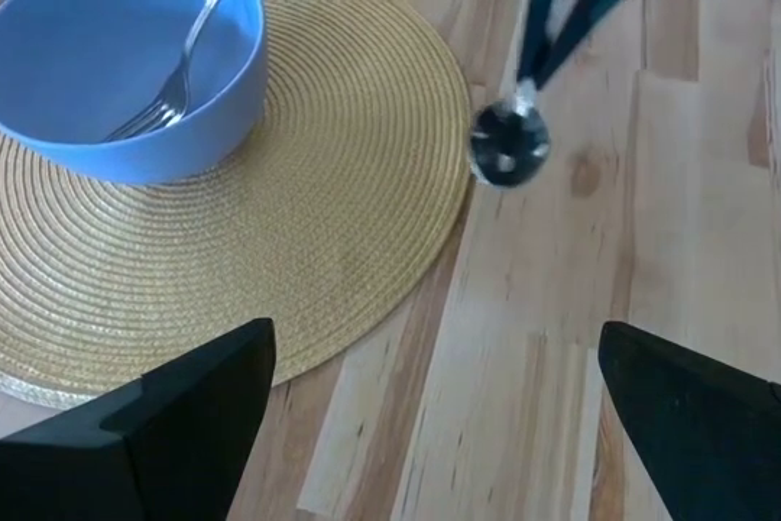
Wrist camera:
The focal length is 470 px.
1. Along the approach direction, how far is the placemat at 301,217 past the fingertips, in centimetres? Answer in JSON.
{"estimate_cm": 18.2}
2. Tell me how the hand must move, in its own frame, to be at the fork at 177,87. (in centimetres) Answer in JSON. Use signs: + is right and down and forward.
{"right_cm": -16.0, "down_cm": -6.1, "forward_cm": 22.9}
3. How far must I translate sideways so my jaws align with the placemat at 301,217, in centimetres? Answer in JSON. Count right as positive.
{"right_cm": -7.3}
